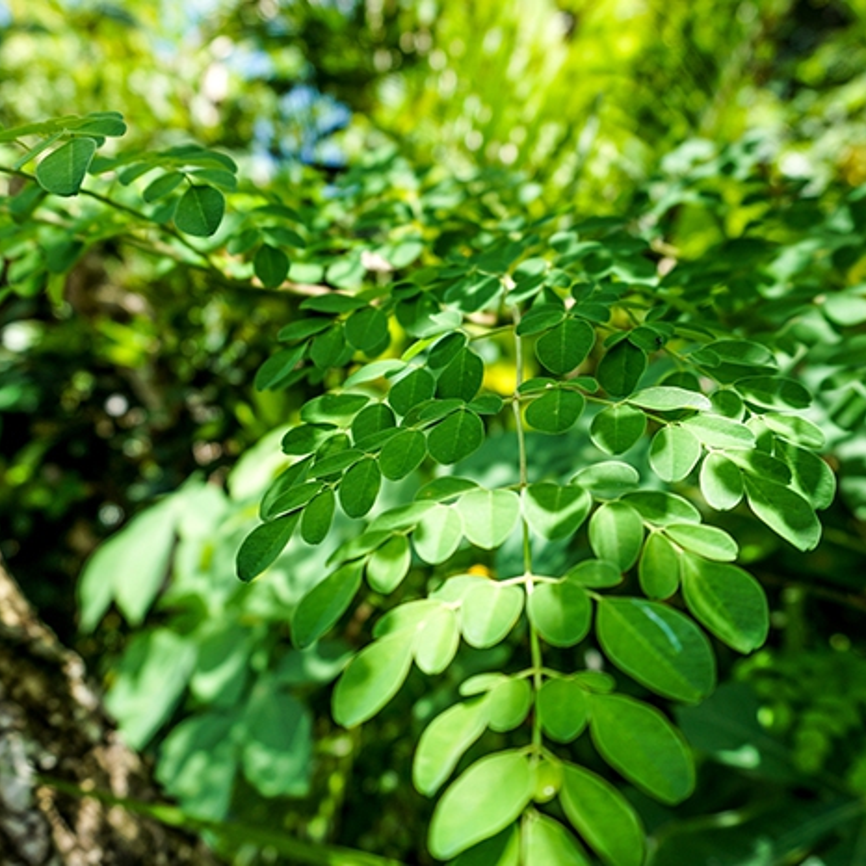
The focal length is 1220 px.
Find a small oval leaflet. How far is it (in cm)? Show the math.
Position in the image: (656, 647)
Endpoints: (599, 606), (712, 686)
Apparent size = sqrt((712 - 599)^2 + (686 - 606)^2) = 138 px
True size ≈ 2.3 cm
Distance = focal length * true size / apparent size = 1220 * 2.3 / 138 = 20.3 cm
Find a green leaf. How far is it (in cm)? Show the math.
Position in the image: (129, 567)
Endpoints: (82, 630), (177, 498)
Apparent size = sqrt((177 - 82)^2 + (630 - 498)^2) = 163 px
True size ≈ 6.0 cm
Distance = focal length * true size / apparent size = 1220 * 6.0 / 163 = 44.9 cm
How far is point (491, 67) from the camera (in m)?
0.615
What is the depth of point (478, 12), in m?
0.634
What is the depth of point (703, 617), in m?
0.203
